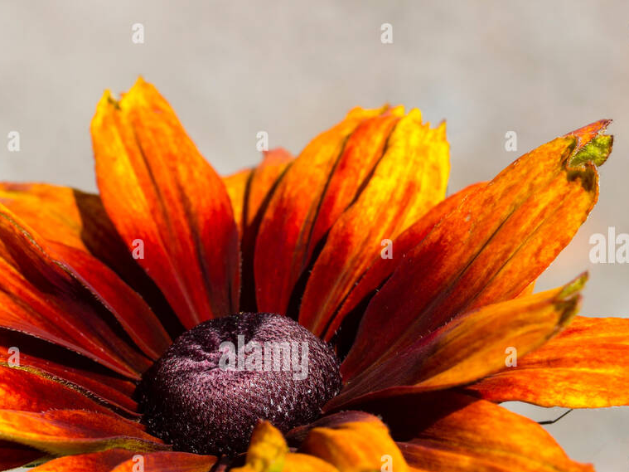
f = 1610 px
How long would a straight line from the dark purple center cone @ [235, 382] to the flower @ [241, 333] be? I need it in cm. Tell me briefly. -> Roughly 0.7cm in a straight line.
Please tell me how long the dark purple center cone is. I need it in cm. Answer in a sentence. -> I'd put the dark purple center cone at 1.9cm.
